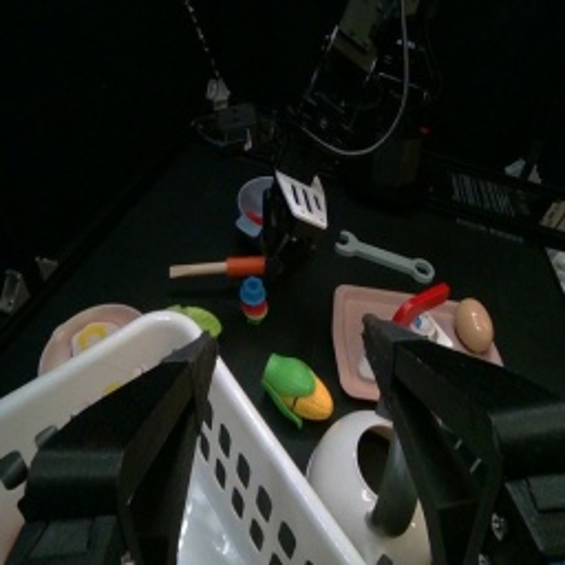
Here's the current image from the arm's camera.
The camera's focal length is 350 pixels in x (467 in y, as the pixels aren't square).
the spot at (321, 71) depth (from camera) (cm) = 38.3
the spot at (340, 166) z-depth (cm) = 71.4
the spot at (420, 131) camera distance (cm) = 64.0
